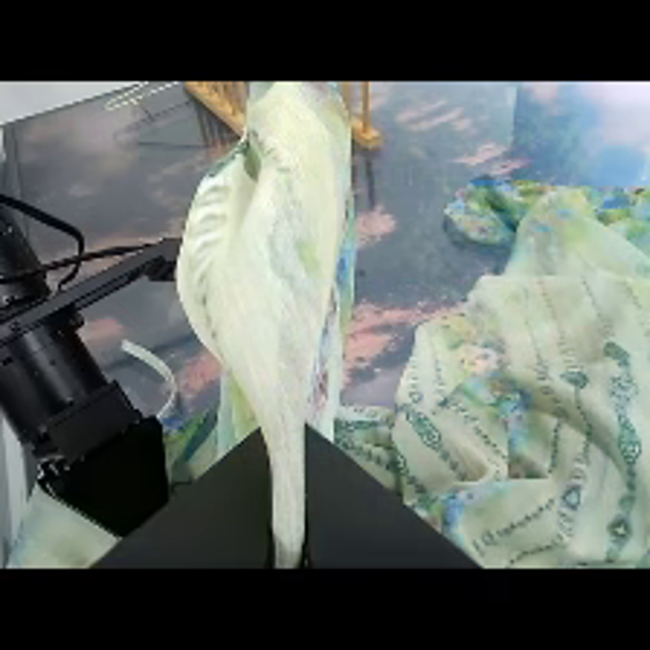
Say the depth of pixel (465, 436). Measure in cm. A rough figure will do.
48 cm
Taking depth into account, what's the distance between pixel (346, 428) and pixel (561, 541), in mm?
174 mm
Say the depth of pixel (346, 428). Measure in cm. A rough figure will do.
53 cm
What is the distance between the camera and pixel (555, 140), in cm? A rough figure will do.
77 cm
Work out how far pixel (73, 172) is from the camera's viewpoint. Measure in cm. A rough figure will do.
90 cm
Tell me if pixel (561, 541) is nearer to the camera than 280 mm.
No
